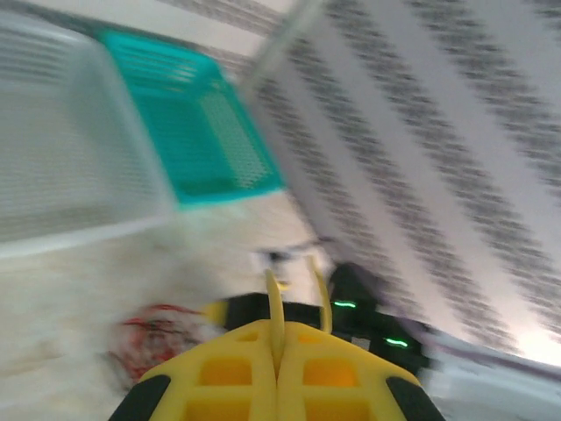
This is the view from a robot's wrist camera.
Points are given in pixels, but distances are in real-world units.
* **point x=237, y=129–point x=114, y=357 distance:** 48.8 centimetres.
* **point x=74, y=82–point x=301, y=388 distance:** 65.6 centimetres.
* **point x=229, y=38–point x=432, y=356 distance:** 74.3 centimetres.
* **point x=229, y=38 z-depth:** 78.3 centimetres.
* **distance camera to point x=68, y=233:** 37.6 centimetres.
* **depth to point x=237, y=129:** 73.8 centimetres.
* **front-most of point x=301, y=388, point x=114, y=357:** Point x=301, y=388.
